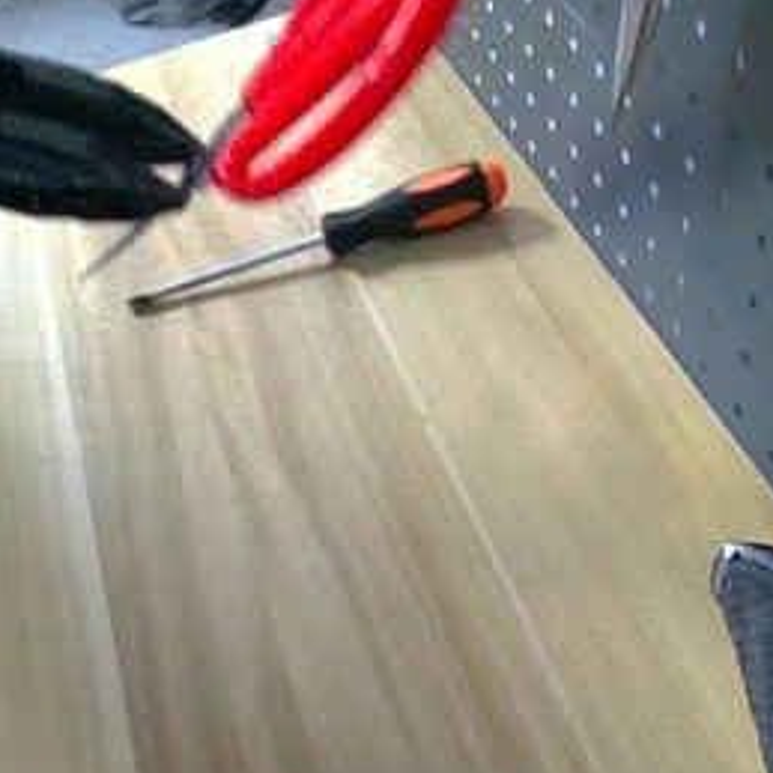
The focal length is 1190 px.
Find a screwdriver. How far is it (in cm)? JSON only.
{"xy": [452, 195], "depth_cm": 53.2}
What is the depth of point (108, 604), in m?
0.433
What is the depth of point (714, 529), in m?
0.397
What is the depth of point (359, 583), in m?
0.415
